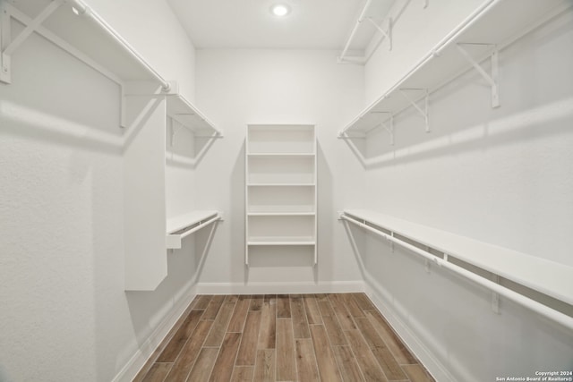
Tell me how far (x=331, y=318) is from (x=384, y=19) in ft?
8.75

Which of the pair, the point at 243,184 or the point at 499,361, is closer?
the point at 499,361

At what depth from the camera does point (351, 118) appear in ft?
9.29

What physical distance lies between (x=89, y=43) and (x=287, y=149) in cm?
189

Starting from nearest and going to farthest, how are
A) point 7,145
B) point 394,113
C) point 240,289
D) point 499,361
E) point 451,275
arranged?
1. point 7,145
2. point 499,361
3. point 451,275
4. point 394,113
5. point 240,289

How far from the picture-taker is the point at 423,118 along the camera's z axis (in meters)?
1.69

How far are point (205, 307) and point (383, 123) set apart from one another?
2405 mm

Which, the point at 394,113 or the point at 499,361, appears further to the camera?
the point at 394,113

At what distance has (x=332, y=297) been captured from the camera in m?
2.66

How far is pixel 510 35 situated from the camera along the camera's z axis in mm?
1021

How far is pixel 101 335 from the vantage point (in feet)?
4.19

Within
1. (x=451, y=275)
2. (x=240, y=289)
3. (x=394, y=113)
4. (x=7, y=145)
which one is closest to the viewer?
(x=7, y=145)

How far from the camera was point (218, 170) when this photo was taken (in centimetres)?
275

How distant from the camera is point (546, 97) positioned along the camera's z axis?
3.01ft

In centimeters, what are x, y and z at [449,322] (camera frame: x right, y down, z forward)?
(92, 74, 142)

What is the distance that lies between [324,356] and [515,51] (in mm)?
1956

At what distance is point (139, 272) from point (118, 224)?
0.29m

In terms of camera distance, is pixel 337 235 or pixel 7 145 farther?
pixel 337 235

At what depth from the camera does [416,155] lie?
1.77 metres

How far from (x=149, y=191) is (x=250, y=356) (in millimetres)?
1275

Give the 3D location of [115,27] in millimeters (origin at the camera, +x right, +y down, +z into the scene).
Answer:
(-934, -897, 1377)

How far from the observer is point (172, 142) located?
7.08ft

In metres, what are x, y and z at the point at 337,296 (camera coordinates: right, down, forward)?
(0.55, 1.13, 2.68)
